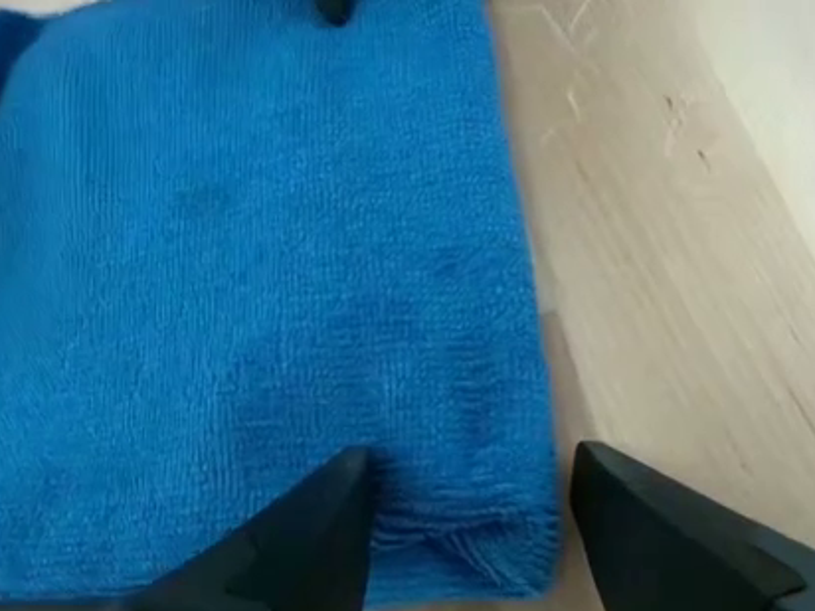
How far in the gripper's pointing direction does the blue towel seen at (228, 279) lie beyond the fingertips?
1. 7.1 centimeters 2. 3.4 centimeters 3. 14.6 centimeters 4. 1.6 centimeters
2
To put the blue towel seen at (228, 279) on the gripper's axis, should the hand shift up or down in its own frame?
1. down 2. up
2
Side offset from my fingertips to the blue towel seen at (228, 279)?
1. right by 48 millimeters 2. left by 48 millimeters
2
